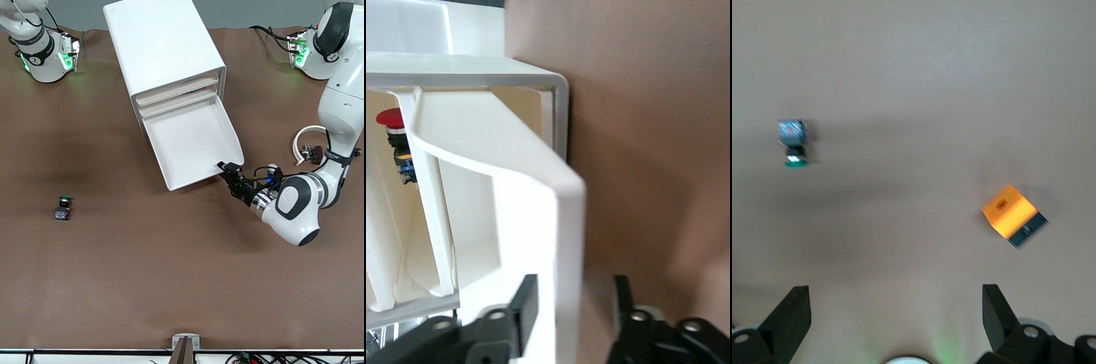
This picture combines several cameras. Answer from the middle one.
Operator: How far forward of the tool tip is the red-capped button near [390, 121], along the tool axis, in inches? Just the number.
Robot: 5.5
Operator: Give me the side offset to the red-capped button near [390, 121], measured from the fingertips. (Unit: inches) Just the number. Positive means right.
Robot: -7.5
